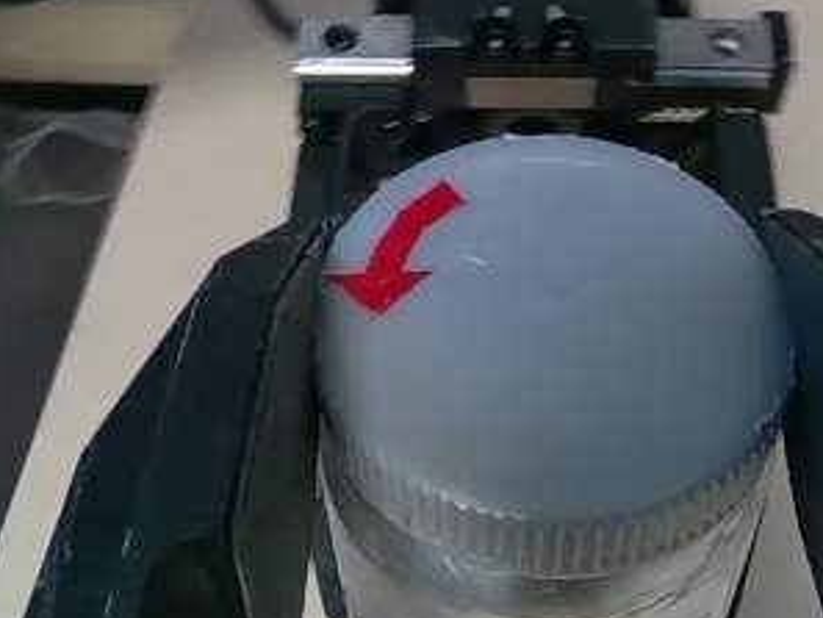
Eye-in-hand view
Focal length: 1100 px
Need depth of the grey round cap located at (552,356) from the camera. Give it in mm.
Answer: 113 mm.
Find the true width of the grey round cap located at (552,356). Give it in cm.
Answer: 4.9 cm.
